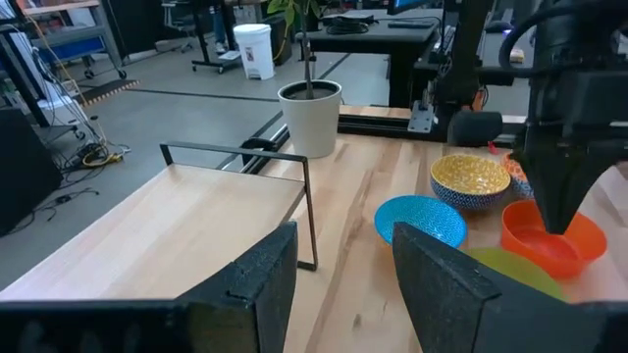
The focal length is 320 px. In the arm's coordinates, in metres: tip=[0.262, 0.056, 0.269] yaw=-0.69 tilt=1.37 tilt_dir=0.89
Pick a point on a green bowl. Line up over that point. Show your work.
Green bowl: at (497, 259)
Going straight down, the gripper lands: below the image
Offset right in the image ≈ 0.204 m
Offset up in the image ≈ 0.204 m
Image right, in the arm's axes = (cos(yaw), sin(yaw)) = (cos(-0.69), sin(-0.69)) = (0.771, -0.637)
Image up, in the arm's axes = (-sin(yaw), cos(yaw)) = (0.637, 0.771)
Move = offset right × image right + offset up × image up = 0.204 × (0.771, -0.637) + 0.204 × (0.637, 0.771) = (0.287, 0.027) m
Target = tip + move = (0.262, 0.056) + (0.287, 0.027) = (0.549, 0.083) m
Length of the move = √(0.287² + 0.027²) = 0.288 m
Lined up already (within 0.02 m)? 0.288 ≥ 0.02, so no
